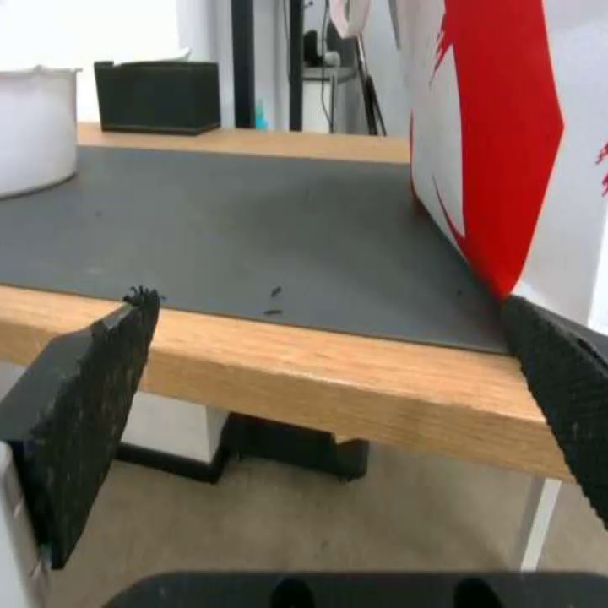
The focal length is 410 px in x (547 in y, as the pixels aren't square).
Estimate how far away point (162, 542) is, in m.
1.083
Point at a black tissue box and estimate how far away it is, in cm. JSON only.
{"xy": [145, 95], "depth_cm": 75.2}
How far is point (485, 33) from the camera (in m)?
0.197
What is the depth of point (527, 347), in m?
0.114
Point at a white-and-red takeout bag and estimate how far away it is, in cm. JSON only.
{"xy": [556, 127], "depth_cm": 17.4}
